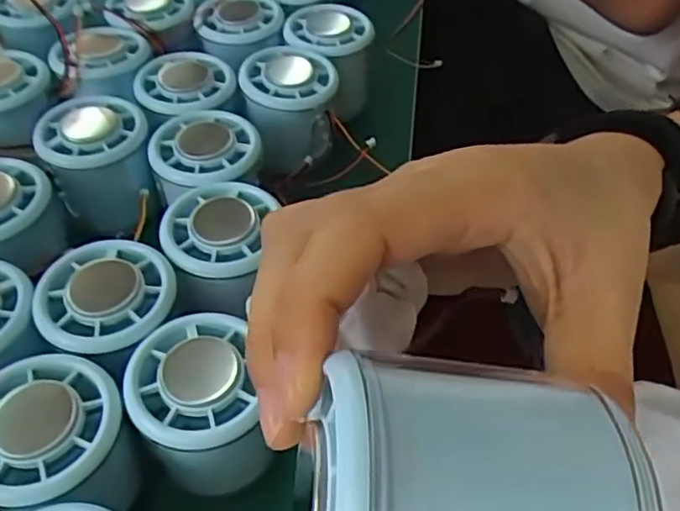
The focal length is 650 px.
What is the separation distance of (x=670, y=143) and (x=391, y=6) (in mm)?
820

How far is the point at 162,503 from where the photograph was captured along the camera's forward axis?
0.271 metres

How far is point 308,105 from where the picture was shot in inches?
14.32

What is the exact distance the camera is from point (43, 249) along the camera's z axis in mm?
324

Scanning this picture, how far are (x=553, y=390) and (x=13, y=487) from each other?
0.182 m

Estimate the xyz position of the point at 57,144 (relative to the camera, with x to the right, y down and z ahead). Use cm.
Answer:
(-14.6, -5.8, 33.5)

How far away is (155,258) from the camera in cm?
28.4

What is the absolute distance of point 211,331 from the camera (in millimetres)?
264

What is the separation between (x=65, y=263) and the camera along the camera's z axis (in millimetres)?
280

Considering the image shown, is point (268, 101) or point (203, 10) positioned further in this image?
point (203, 10)

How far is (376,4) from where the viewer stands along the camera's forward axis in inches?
38.02

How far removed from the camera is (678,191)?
227mm

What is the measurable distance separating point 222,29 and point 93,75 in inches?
3.42

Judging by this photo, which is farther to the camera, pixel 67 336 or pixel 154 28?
pixel 154 28

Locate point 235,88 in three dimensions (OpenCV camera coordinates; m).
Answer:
(-0.060, -0.095, 0.371)

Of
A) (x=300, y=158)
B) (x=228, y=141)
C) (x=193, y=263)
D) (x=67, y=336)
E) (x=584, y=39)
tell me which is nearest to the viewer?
(x=67, y=336)

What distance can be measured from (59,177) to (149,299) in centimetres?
11.0

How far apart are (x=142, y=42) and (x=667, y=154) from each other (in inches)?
12.12

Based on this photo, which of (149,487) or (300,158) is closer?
(149,487)

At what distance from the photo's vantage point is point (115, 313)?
0.263m

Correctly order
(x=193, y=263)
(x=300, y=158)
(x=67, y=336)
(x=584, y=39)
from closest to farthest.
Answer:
1. (x=67, y=336)
2. (x=193, y=263)
3. (x=300, y=158)
4. (x=584, y=39)

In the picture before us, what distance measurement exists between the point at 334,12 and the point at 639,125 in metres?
0.249

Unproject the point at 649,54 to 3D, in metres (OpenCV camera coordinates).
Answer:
(0.315, -0.205, 0.660)
